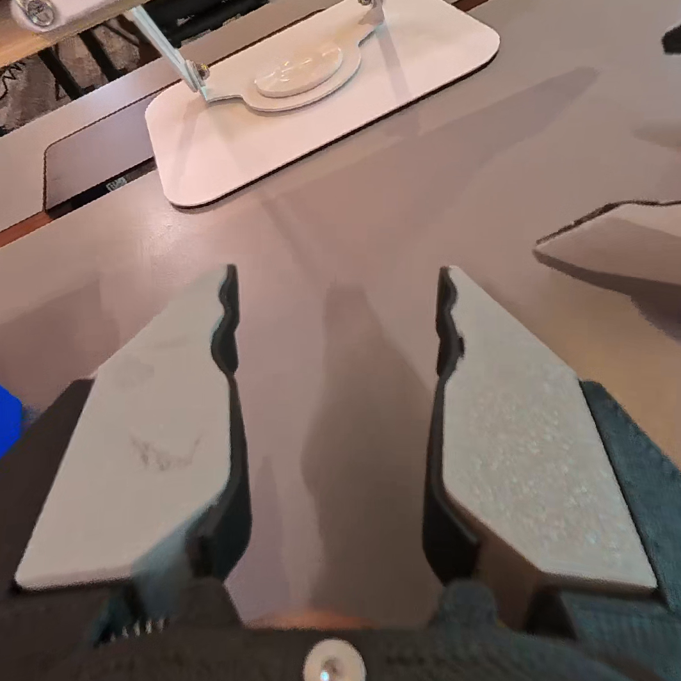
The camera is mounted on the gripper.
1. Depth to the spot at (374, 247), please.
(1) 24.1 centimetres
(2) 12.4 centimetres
(1) 24.1 centimetres
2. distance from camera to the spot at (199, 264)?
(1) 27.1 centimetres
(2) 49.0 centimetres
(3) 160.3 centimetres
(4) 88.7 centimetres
(1) 27.1 centimetres
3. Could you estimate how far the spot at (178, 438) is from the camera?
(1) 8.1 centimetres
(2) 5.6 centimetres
(1) 8.1 centimetres
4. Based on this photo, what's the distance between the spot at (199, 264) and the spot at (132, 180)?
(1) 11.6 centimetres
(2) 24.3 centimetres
(1) 11.6 centimetres
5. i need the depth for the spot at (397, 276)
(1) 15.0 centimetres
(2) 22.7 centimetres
(2) 22.7 centimetres
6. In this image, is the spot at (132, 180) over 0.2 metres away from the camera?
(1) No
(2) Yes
(2) Yes
